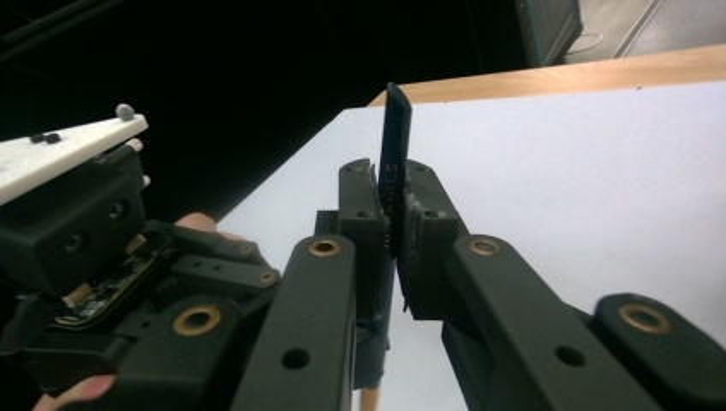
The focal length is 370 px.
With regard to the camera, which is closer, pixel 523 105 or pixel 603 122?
pixel 603 122

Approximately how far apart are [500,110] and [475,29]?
1136 mm

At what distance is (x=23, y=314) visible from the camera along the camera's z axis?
12.5cm

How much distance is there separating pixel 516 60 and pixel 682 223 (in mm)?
1381

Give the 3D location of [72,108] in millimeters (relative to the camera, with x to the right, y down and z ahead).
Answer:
(-668, -223, 853)

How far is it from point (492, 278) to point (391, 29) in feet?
5.063

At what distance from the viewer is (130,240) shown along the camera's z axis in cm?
15.3

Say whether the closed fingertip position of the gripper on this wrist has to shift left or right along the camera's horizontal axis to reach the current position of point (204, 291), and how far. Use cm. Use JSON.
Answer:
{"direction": "left", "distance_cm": 7.2}

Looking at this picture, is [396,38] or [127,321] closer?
[127,321]

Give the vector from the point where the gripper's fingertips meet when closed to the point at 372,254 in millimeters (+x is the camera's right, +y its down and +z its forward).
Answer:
(-6, 4, -29)

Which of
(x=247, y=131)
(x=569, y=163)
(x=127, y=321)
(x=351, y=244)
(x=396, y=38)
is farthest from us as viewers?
(x=396, y=38)

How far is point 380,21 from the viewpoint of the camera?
1.428 meters

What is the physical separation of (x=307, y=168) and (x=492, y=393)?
17.87 inches

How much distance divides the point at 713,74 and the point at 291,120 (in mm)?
1108

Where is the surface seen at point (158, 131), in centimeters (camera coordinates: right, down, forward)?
(-53.4, -19.5, 97.3)

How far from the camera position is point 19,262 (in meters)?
0.119

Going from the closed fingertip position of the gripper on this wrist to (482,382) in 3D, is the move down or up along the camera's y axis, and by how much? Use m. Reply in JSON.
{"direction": "down", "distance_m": 0.026}

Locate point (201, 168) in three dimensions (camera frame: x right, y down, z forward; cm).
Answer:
(-45.6, -10.3, 105.6)

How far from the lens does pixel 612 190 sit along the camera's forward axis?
251 mm

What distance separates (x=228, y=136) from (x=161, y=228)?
3.327 feet

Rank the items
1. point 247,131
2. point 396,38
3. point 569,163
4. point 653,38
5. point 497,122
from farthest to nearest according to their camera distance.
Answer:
point 653,38
point 396,38
point 247,131
point 497,122
point 569,163

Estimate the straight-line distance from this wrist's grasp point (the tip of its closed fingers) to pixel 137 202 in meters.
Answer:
0.108

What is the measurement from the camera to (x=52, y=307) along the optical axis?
131mm

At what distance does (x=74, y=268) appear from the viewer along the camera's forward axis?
130 millimetres

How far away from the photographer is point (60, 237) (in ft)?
0.401

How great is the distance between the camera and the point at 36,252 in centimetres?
11.6
